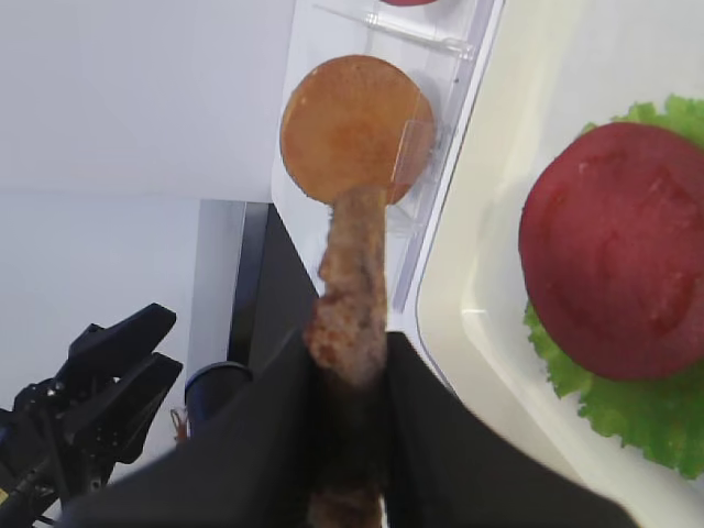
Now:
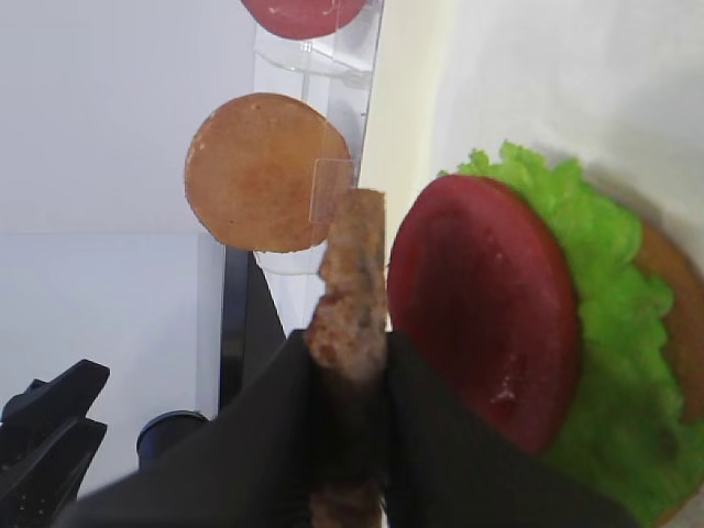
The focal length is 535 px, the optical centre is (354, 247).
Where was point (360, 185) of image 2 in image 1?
[466, 143]
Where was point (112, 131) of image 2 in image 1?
[145, 92]
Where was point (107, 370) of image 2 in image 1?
[174, 315]
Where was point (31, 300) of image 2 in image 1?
[31, 261]
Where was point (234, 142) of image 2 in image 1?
[333, 99]
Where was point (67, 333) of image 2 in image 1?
[66, 297]
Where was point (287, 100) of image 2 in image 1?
[384, 64]
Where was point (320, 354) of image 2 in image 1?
on the gripper
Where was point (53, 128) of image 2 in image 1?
[87, 84]
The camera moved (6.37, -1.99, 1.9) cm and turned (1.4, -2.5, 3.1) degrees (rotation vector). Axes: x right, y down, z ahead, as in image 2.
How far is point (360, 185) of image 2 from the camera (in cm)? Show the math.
Same point in image 1: (466, 143)
Lens distortion: small
Corrected for the turn = (466, 143) rotated by (-1.4, 2.5, -3.1) degrees = (485, 149)
Disparity in x = 485 - 360 = 125 px
Pixels from centre = 485 - 354 = 131 px
Depth = (focal length * move right - pixels from centre * move ahead) / disparity = (535 * 6.37 - 131 * 1.9) / 125 = (3407.95 - 248.9) / 125 = 3159.05 / 125 = 25.3 cm
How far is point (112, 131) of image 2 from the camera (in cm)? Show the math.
Same point in image 1: (145, 92)
Lens distortion: small
Corrected for the turn = (145, 92) rotated by (-1.4, 2.5, -3.1) degrees = (165, 119)
Disparity in x = 165 - 112 = 53 px
Pixels from centre = 165 - 354 = -189 px
Depth = (focal length * move right - pixels from centre * move ahead) / disparity = (535 * 6.37 - (-189) * 1.9) / 53 = (3407.95 - (-359.1)) / 53 = 3767.05 / 53 = 71.1 cm
